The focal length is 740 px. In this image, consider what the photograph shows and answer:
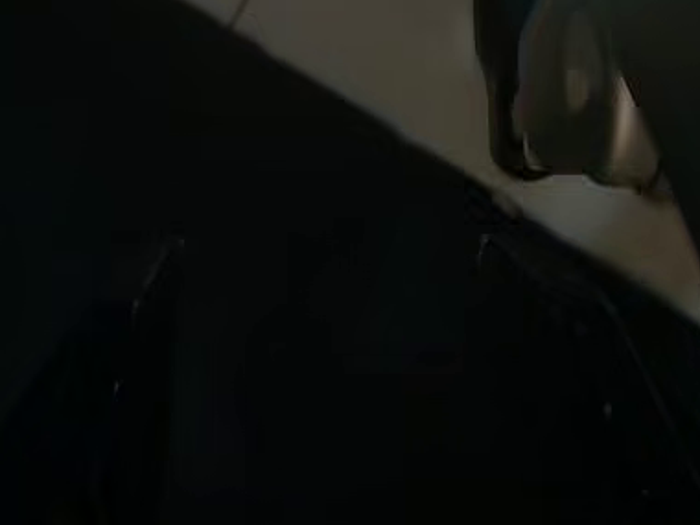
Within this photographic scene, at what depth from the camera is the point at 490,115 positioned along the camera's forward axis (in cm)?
62.2

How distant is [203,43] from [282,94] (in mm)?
77

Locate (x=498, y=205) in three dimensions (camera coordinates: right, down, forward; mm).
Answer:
(125, -49, 637)

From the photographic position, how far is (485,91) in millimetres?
623

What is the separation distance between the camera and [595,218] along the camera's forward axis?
0.652 metres

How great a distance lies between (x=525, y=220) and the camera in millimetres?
653

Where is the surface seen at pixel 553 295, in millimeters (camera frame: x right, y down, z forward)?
(24, 4, 89)

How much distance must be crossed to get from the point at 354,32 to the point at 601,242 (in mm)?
281

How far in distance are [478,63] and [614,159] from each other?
0.382 meters

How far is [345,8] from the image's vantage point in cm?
59.8

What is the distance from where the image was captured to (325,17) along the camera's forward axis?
60.2 cm

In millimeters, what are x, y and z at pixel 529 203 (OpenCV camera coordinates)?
(154, -51, 648)

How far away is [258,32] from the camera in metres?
0.609

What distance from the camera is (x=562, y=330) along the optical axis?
0.278 ft

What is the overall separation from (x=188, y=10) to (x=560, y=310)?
54.3cm

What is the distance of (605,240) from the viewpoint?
66.0 cm
